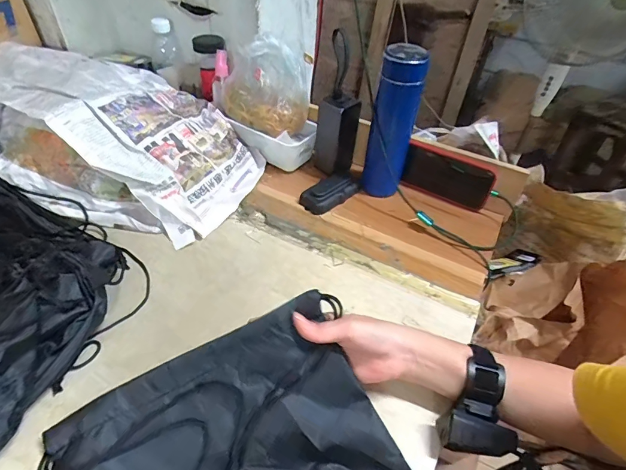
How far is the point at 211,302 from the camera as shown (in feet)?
1.615

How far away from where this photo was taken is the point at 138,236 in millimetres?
564

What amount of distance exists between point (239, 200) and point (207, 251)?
0.375 ft

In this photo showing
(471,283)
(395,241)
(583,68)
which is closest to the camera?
(471,283)

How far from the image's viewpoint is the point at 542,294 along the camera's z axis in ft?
1.955

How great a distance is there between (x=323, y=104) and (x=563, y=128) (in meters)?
1.308

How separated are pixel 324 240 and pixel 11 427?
1.323ft

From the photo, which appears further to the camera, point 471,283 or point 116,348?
point 471,283

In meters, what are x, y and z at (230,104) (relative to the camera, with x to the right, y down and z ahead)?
(-0.143, -0.225, 0.673)

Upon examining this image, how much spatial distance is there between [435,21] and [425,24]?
0.056 metres

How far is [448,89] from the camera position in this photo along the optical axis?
1.660m

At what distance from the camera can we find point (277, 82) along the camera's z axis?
0.640 meters

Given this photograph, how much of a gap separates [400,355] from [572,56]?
3.166 ft

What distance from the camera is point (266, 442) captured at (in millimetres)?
369

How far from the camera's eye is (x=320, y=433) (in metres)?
0.373

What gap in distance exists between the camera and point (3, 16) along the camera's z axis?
25.37 inches

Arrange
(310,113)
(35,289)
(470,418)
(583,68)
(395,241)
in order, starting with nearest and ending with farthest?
(470,418), (35,289), (395,241), (310,113), (583,68)

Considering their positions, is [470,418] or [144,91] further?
[144,91]

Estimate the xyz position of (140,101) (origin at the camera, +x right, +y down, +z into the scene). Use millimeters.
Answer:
(-263, -205, 598)

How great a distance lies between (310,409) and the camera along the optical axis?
1.250 feet

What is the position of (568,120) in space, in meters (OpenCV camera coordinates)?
(0.955, -0.428, 1.459)

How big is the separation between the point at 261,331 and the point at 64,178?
1.279ft

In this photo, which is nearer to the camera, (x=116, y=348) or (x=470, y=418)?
(x=470, y=418)
